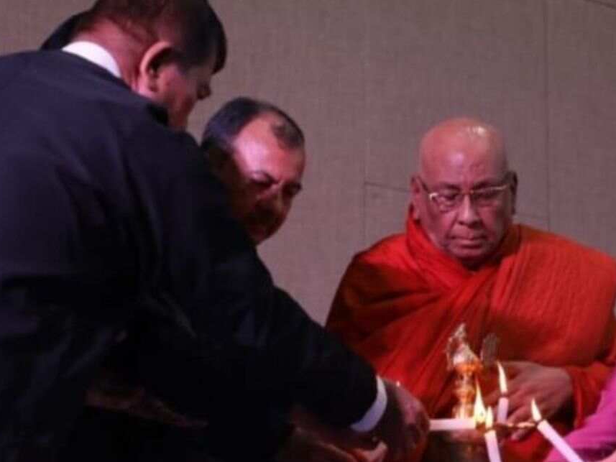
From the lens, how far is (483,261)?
3.31 m

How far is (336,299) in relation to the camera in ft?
11.2

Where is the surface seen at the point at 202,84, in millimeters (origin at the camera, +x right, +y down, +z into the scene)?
(-153, -212, 2408)

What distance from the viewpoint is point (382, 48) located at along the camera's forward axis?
4.32 metres

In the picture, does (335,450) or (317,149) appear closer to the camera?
(335,450)

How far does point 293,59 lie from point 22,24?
72cm

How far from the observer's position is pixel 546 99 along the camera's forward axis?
4650 millimetres

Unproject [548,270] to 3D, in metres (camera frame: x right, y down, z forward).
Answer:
(0.48, 0.08, 3.28)

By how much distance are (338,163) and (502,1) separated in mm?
795

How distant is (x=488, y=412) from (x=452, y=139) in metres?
0.75

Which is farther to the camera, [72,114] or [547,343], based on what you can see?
[547,343]

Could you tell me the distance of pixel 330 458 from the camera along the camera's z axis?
2735mm

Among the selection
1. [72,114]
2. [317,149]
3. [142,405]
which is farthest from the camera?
[317,149]

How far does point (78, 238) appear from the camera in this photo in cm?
205

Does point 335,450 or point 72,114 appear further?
point 335,450

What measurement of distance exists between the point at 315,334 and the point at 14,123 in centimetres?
53

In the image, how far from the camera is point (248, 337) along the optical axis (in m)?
2.20

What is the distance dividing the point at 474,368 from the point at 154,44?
0.82 m

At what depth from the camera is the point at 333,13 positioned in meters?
4.25

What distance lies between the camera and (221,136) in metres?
3.09

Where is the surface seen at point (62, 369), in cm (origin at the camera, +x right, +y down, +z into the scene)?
(-30, 17, 203)

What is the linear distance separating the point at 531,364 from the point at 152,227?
1200 millimetres

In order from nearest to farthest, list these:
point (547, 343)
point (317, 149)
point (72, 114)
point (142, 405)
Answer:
point (72, 114), point (142, 405), point (547, 343), point (317, 149)
